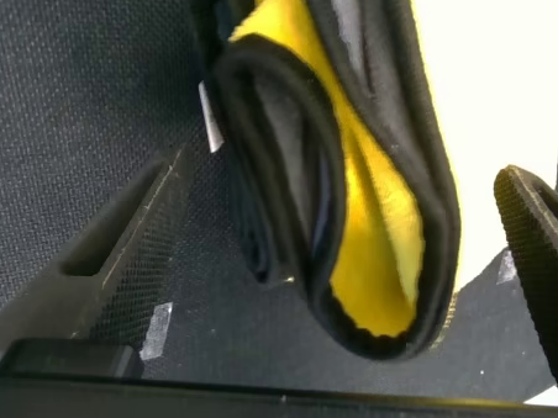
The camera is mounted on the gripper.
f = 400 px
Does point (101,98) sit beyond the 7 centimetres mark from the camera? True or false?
True.
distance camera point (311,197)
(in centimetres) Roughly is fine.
Approximately 12 centimetres.
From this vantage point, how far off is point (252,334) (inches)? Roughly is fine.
I'd estimate 8 inches.
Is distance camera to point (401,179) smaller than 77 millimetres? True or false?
False.
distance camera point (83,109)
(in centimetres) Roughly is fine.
That's 13 centimetres.
